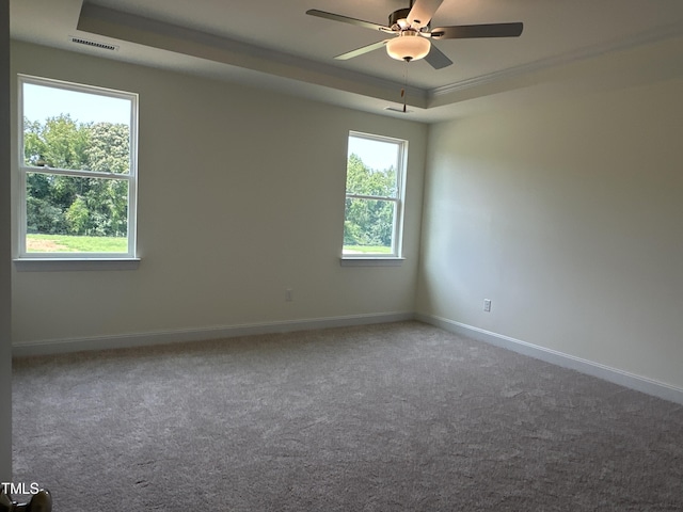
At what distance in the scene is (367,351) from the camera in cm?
453

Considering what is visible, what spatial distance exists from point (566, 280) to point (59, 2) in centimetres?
446

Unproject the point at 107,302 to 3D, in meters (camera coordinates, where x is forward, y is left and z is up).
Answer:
(4.15, 2.04, -0.40)

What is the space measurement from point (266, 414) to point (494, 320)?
2.95 meters

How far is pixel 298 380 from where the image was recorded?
12.0 feet

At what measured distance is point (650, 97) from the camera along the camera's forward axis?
12.4 feet

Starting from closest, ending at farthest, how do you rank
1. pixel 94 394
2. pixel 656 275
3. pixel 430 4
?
pixel 430 4
pixel 94 394
pixel 656 275

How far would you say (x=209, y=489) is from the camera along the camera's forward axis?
7.18 ft

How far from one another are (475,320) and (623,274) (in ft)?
5.41

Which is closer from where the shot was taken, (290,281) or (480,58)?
(480,58)

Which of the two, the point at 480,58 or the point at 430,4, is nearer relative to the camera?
the point at 430,4

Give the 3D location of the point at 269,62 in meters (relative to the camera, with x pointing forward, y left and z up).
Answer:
(4.09, 0.62, 1.66)

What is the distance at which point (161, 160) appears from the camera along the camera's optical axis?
4246 millimetres

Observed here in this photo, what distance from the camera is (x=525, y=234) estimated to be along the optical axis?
4.76 meters

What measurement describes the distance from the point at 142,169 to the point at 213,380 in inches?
77.3

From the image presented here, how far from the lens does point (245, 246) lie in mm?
4777

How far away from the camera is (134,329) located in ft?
14.1

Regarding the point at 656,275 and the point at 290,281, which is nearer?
the point at 656,275

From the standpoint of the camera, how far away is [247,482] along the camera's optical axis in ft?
7.39

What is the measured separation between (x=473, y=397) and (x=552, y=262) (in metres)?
1.76

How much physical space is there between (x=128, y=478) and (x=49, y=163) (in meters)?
2.78

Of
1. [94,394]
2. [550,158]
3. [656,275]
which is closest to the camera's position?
[94,394]

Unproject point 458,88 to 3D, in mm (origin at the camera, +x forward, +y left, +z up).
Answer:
(4699, -1152, 1657)
